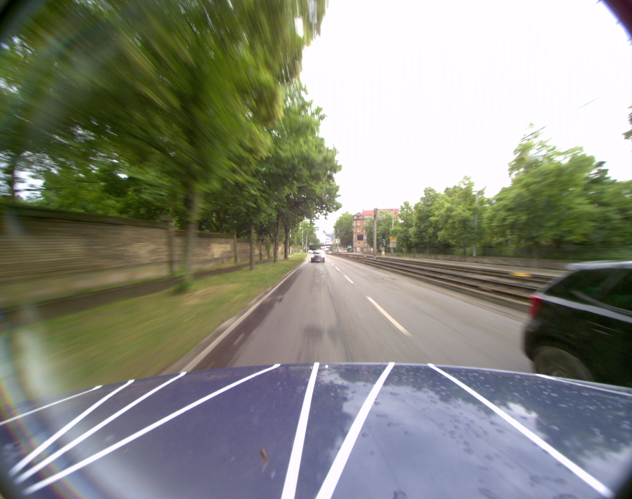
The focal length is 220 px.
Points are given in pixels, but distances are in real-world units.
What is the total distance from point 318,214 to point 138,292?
2348 cm

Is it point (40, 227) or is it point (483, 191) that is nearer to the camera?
point (40, 227)

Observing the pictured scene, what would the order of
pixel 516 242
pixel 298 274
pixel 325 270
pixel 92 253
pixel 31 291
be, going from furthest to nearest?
pixel 516 242, pixel 325 270, pixel 298 274, pixel 92 253, pixel 31 291

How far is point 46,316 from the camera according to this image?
5.18 meters

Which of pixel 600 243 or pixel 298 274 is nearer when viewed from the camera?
pixel 298 274

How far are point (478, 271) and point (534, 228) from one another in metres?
10.5

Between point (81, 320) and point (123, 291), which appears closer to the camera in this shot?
point (81, 320)

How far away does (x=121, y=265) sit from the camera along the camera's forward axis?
845 cm

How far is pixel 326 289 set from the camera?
30.2 feet

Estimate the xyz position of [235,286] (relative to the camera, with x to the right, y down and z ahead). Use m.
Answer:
(-3.22, 1.37, 8.74)

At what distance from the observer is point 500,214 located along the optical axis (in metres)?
20.8

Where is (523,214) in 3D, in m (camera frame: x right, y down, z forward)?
(18.06, -3.31, 19.40)

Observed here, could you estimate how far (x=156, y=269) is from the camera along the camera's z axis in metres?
10.2

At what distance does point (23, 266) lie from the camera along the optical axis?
18.5ft

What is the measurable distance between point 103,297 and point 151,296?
1.48m

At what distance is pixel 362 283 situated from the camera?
10.7m

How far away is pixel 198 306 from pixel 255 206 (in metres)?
8.62

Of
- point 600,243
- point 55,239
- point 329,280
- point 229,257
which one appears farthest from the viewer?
point 600,243

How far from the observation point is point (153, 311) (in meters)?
5.48

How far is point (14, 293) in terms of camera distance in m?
5.38

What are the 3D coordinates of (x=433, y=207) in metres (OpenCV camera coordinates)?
(19.97, -7.54, 38.03)

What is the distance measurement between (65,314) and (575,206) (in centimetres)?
3041

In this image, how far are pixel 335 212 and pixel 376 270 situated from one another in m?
8.27
